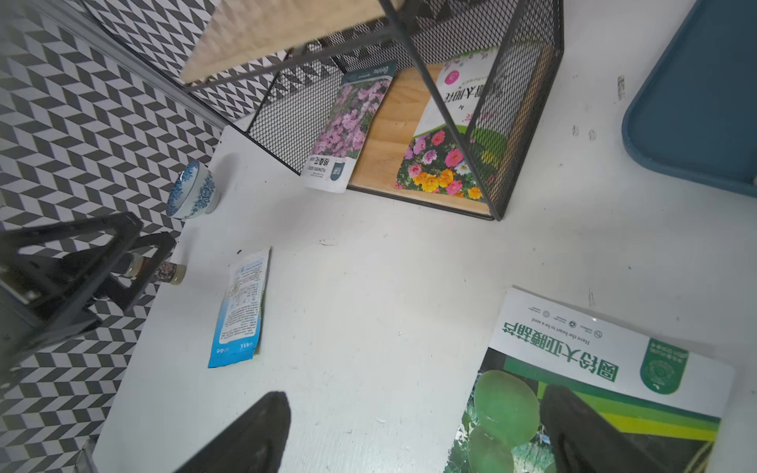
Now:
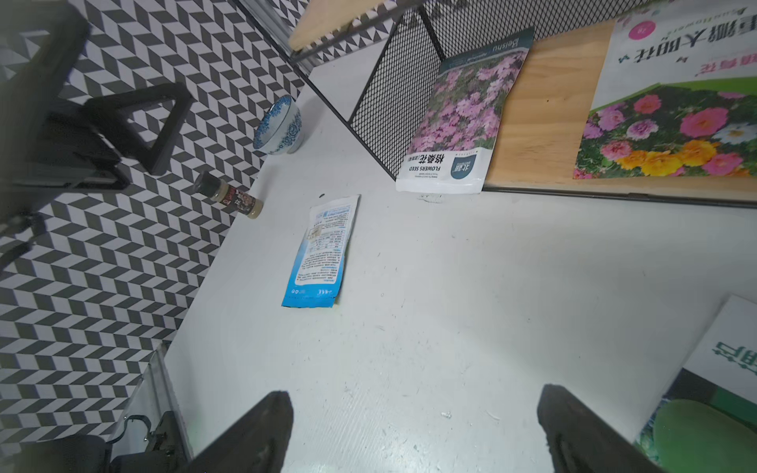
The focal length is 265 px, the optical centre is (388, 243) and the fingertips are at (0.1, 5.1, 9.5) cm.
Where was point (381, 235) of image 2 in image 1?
[290, 281]
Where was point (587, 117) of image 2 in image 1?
[410, 142]
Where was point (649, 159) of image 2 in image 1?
[426, 179]
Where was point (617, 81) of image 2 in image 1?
[431, 116]
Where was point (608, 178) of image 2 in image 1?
[408, 189]
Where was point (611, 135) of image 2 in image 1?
[416, 158]
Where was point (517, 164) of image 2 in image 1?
[370, 172]
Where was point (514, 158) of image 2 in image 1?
[369, 167]
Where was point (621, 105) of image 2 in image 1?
[427, 136]
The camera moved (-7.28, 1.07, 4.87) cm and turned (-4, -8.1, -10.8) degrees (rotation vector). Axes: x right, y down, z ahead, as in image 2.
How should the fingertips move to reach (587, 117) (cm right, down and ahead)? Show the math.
Match in image 1: (410, 142)
Lens distortion: small
Corrected for the turn = (410, 142) rotated by (4, 8.1, 10.8) degrees = (471, 127)
Shift in x = 471 - 587 = -116 px
Pixels from centre = 471 - 388 = 83 px
Depth = (focal length · move right - pixels from centre · move ahead) / shift = (265 · (-7.28) - 83 · 4.87) / (-116) = (-1929.2 - 404.21) / (-116) = -2333.41 / (-116) = 20.1 cm
Right of the camera ≈ 15.1 cm
Down from the camera ≈ -9.0 cm
Offset = (right, down, depth) - fingertips = (15.1, -9.0, 20.1) - (0.1, 5.1, 9.5) = (15.0, -14.1, 10.6) cm
Is that point where the fingertips would close? no
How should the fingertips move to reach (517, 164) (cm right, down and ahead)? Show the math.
Match in image 1: (370, 172)
Lens distortion: small
Corrected for the turn = (370, 172) rotated by (4, 8.1, 10.8) degrees = (423, 153)
Shift in x = 423 - 517 = -94 px
Pixels from centre = 423 - 388 = 35 px
Depth = (focal length · move right - pixels from centre · move ahead) / shift = (265 · (-7.28) - 35 · 4.87) / (-94) = (-1929.2 - 170.45) / (-94) = -2099.65 / (-94) = 22.3 cm
Right of the camera ≈ 10.9 cm
Down from the camera ≈ -6.2 cm
Offset = (right, down, depth) - fingertips = (10.9, -6.2, 22.3) - (0.1, 5.1, 9.5) = (10.8, -11.3, 12.8) cm
Is that point where the fingertips would close? no
